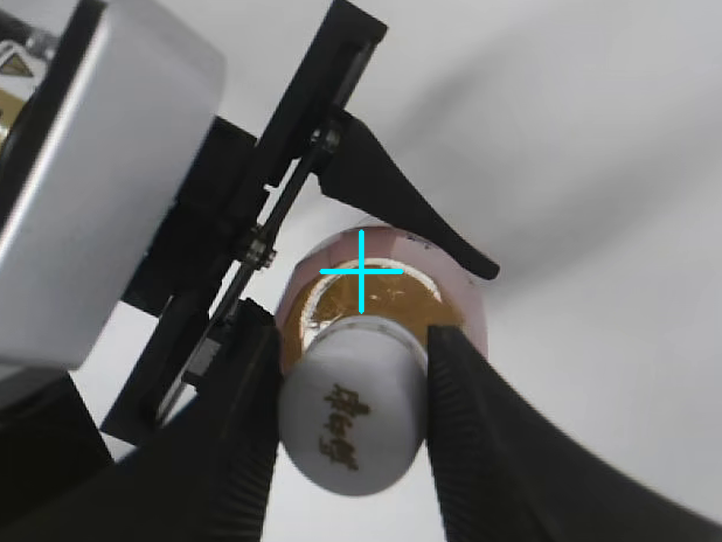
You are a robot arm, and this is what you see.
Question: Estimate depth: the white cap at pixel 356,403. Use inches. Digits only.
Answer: 4.1

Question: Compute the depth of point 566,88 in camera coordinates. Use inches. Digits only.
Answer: 12.4

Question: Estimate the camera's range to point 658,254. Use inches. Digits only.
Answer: 12.0

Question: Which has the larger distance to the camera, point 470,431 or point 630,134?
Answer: point 630,134

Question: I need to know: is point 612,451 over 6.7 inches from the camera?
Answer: Yes

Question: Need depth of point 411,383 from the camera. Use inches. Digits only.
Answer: 4.2

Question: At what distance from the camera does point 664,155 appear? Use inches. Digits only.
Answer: 12.0

